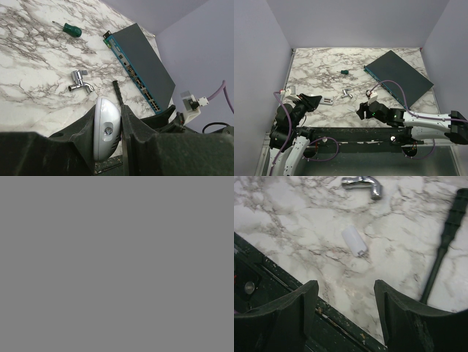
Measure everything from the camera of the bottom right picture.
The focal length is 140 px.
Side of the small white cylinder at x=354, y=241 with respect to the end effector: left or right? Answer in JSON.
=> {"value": "right"}
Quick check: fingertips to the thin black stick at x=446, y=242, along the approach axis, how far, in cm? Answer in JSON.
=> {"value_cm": 7.6}
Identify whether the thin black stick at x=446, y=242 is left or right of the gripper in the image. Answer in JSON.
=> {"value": "right"}
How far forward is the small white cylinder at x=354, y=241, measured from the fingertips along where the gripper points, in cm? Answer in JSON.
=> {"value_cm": 12.0}
